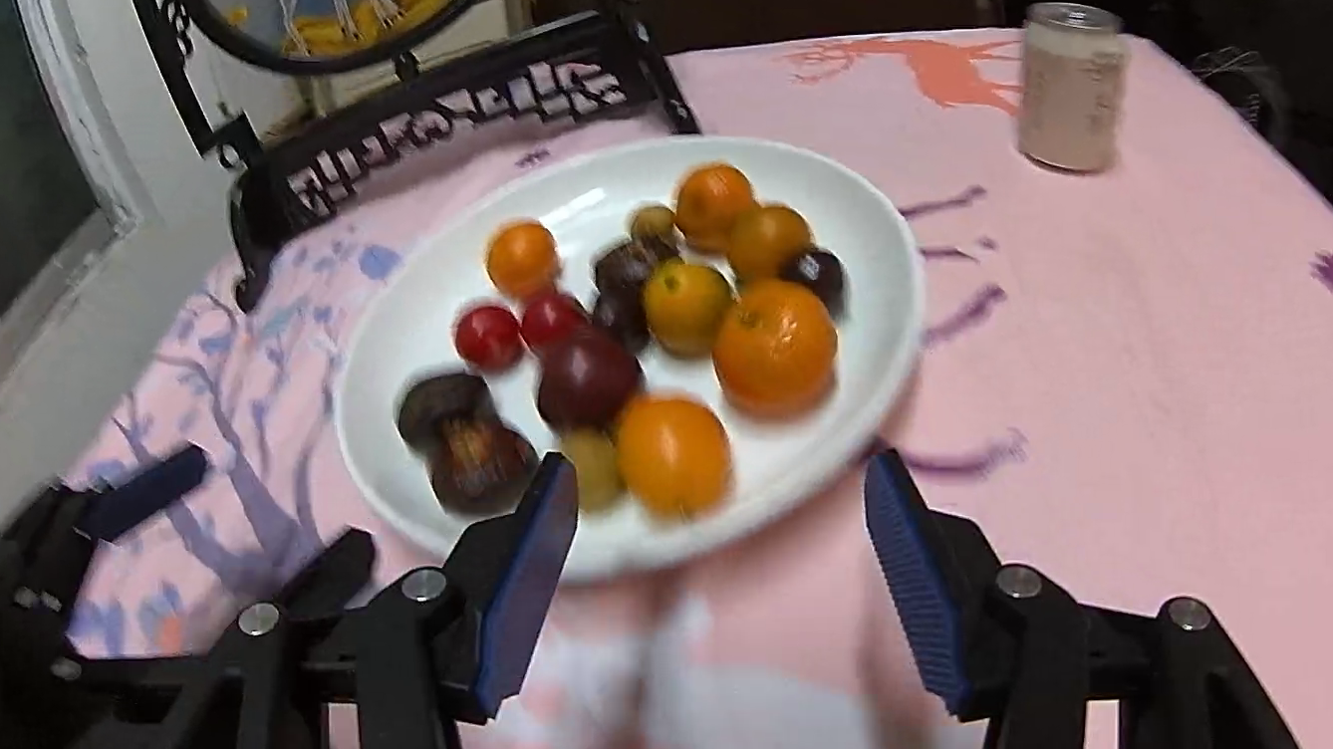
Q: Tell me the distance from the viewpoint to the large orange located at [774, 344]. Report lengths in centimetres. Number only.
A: 19.8
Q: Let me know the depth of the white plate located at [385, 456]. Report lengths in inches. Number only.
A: 8.4
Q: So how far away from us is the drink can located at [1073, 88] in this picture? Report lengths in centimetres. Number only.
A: 28.0
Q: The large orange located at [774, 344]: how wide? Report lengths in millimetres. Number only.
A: 42
